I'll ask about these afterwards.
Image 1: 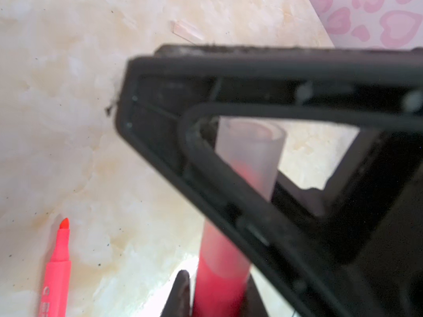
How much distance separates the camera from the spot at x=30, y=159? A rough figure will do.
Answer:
Seen from the camera, the spot at x=30, y=159 lies at a depth of 8 inches.
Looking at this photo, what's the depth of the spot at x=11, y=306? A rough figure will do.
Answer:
The spot at x=11, y=306 sits 7 inches from the camera.
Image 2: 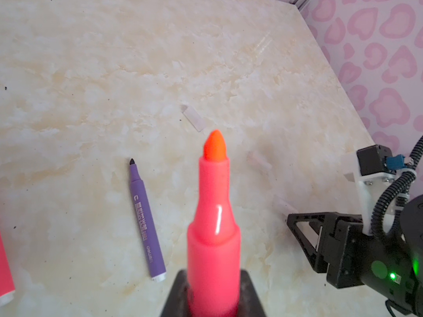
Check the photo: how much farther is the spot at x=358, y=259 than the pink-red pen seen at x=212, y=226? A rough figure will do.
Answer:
From the camera, the spot at x=358, y=259 is more distant than the pink-red pen seen at x=212, y=226 by 9 inches.
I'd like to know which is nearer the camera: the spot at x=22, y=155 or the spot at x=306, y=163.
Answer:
For the spot at x=22, y=155 versus the spot at x=306, y=163, closer to the camera is the spot at x=22, y=155.
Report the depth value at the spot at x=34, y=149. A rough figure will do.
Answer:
The spot at x=34, y=149 is at a depth of 11 inches.
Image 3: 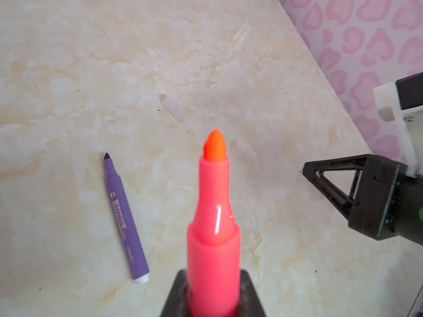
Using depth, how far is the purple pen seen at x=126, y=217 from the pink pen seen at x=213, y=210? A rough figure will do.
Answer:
The estimated distance from the pink pen seen at x=213, y=210 to the purple pen seen at x=126, y=217 is 8 inches.
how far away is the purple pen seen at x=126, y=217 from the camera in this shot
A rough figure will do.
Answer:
The estimated depth of the purple pen seen at x=126, y=217 from the camera is 10 inches.
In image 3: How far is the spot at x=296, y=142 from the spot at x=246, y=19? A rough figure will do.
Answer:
The estimated distance from the spot at x=246, y=19 to the spot at x=296, y=142 is 11 inches.
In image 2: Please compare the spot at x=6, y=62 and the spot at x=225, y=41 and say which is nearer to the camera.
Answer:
Comparing the spot at x=6, y=62 and the spot at x=225, y=41, the smaller distance from the camera belongs to the spot at x=6, y=62.
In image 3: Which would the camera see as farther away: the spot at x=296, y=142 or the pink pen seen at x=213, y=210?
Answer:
For the spot at x=296, y=142 versus the pink pen seen at x=213, y=210, the deeper object is the spot at x=296, y=142.
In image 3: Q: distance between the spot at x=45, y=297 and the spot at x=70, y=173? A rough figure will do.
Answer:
distance from the spot at x=45, y=297 to the spot at x=70, y=173 is roughly 4 inches
